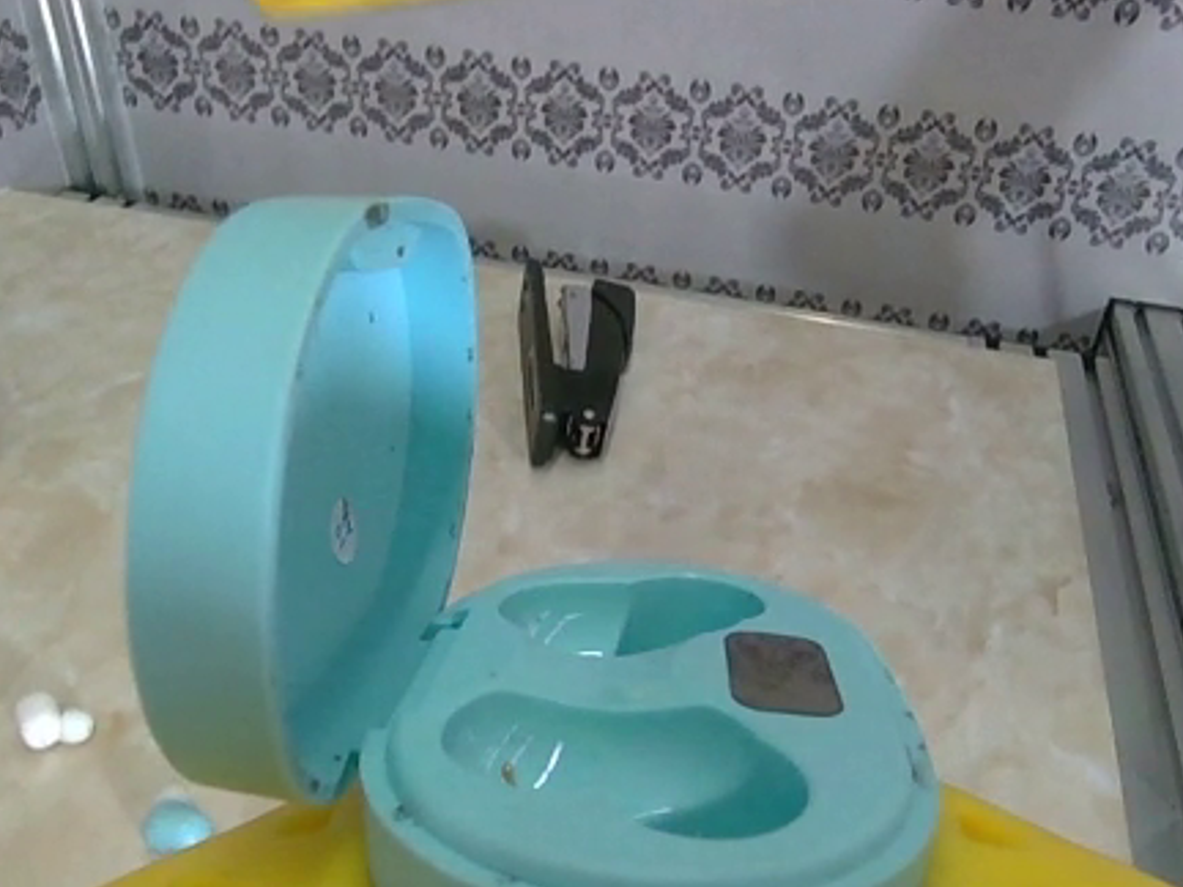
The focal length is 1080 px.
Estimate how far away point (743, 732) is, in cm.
7.6
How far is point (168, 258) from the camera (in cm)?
67.5
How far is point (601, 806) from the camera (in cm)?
6.5
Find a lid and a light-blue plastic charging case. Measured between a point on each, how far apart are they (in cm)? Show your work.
Lid: at (286, 286), depth: about 6.3 cm
Light-blue plastic charging case: at (644, 860), depth: about 6.0 cm
Difference in the image plane: about 3.8 cm
Depth difference = 6.3 - 6.0 = 0.3 cm
Straight-line distance = sqrt(difference in the image plane^2 + depth difference^2) = sqrt(3.8^2 + 0.3^2) = 3.8 cm
